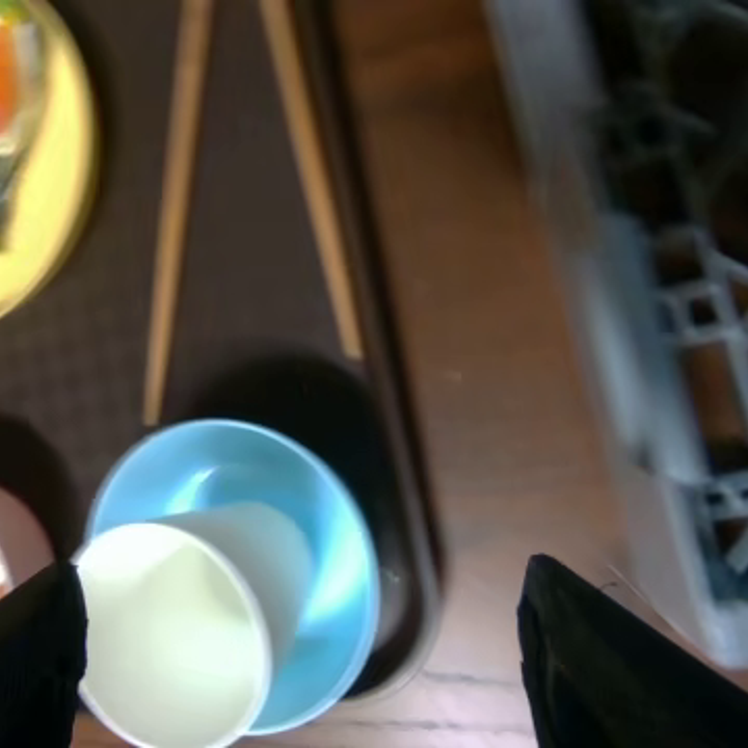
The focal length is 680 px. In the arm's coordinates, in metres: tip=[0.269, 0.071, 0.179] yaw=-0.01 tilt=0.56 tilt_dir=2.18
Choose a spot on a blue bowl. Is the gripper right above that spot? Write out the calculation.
Blue bowl: pixel (208, 464)
Going straight down, the gripper lands at: (452, 468)
Gap right in the picture ≈ -0.099 m
Gap up in the picture ≈ -0.001 m
Picture right, in the arm's axes = (cos(yaw), sin(yaw)) = (cos(-0.01), sin(-0.01)) = (1.000, -0.010)
Picture up, in the arm's axes = (-sin(yaw), cos(yaw)) = (0.010, 1.000)
Move = gap right × picture right + gap up × picture up = -0.099 × (1.000, -0.010) + (-0.001) × (0.010, 1.000) = (-0.099, 0.000) m
New position = tip + move = (0.269, 0.071) + (-0.099, 0.000) = (0.170, 0.071) m
Distance to move = √((-0.099)² + 0.000²) = 0.099 m
Lined up (within 0.02 m)? 0.099 ≥ 0.02, so no
